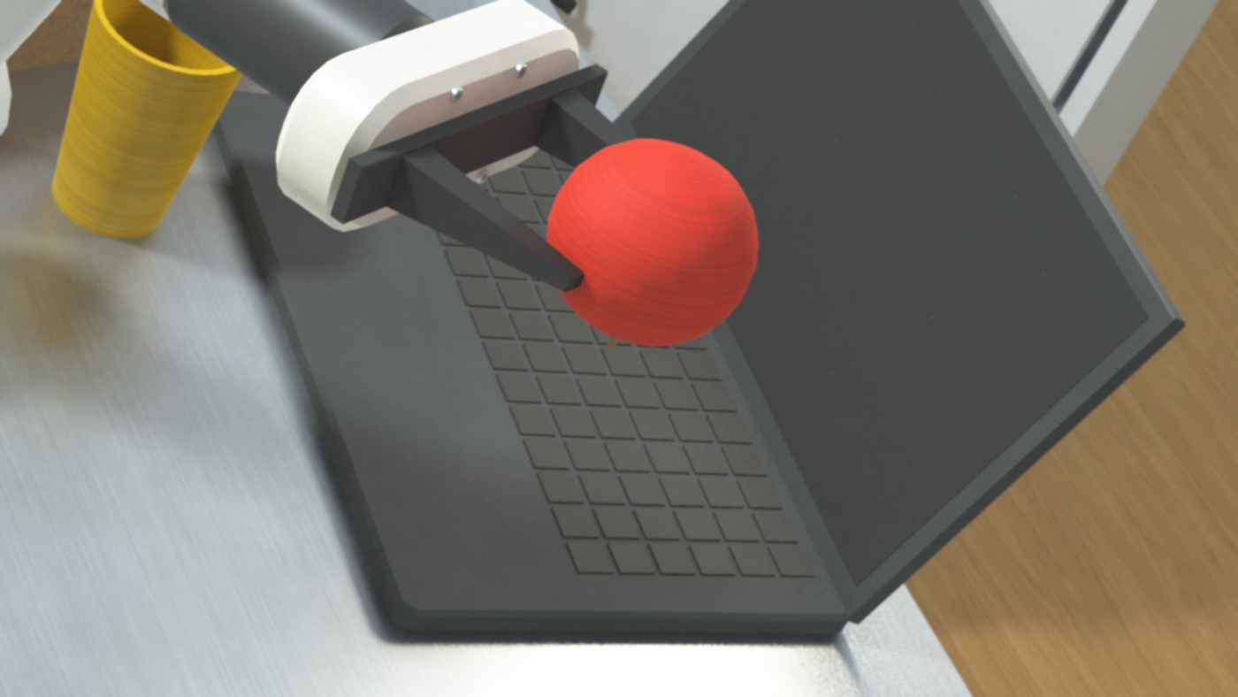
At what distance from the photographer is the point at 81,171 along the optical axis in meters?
1.359

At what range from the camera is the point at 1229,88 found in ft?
11.348

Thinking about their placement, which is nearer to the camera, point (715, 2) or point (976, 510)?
point (976, 510)

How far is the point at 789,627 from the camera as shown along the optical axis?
1355 mm

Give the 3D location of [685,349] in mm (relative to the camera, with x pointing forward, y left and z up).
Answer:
(1453, -29, -1)

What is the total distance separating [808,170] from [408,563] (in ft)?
0.939

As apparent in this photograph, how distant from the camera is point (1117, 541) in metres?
2.811

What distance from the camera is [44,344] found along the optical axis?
131.5 cm

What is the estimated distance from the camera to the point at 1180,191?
10.725ft

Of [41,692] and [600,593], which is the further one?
[600,593]

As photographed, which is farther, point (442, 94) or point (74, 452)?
point (74, 452)

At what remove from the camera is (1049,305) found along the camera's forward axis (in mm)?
1336

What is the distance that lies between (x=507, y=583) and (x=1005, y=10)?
0.995 metres

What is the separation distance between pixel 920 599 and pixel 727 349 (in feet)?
4.021

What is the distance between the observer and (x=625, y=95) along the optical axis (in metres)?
2.321

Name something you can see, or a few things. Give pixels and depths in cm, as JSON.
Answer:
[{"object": "cup", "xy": [135, 118], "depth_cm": 133.0}]

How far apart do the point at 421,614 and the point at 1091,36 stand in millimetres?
1032

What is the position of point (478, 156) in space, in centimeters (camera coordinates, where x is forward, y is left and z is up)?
(103.6, 4.4, 6.0)
